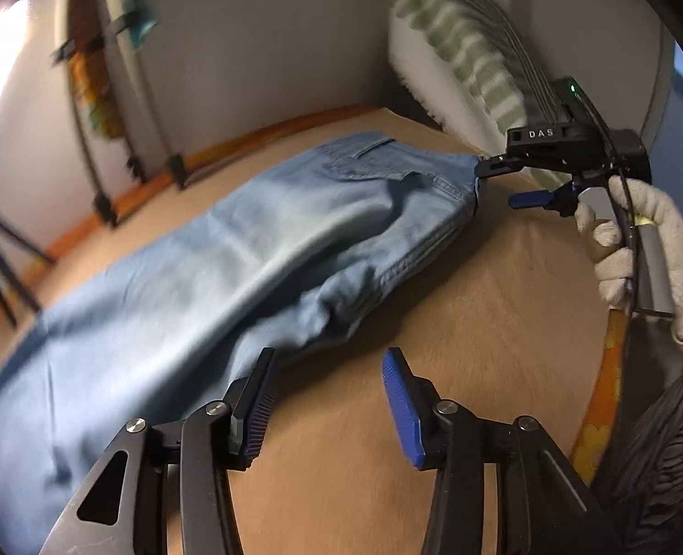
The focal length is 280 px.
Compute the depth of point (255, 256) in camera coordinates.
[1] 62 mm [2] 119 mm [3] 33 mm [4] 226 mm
[4]
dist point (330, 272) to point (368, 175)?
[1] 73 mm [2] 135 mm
[2]
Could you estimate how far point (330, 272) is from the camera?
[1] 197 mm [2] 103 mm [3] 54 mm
[1]
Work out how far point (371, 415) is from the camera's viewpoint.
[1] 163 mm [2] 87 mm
[1]
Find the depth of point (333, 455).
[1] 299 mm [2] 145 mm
[2]
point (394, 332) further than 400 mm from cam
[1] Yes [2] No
[2]
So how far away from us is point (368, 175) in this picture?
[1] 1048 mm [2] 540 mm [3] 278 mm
[3]
